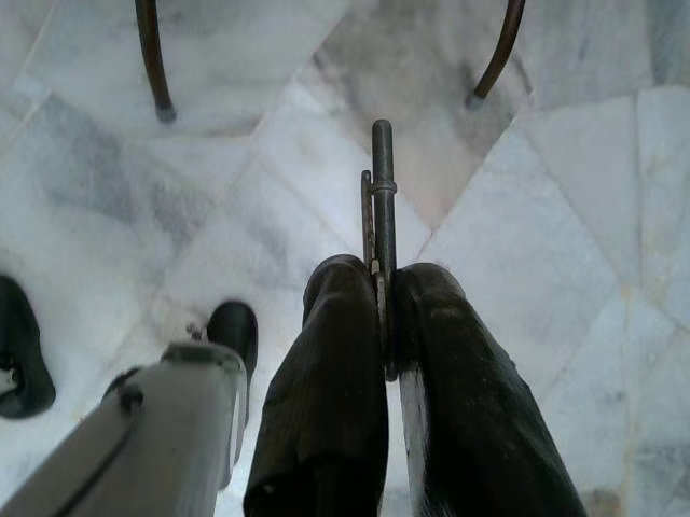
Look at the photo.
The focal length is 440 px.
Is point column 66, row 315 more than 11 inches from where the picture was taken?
Yes.

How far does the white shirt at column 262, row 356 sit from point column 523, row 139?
Not in frame.

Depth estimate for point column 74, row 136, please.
22.9 inches.

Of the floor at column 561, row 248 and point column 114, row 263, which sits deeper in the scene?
The floor at column 561, row 248.

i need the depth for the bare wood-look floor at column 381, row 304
Not visible.

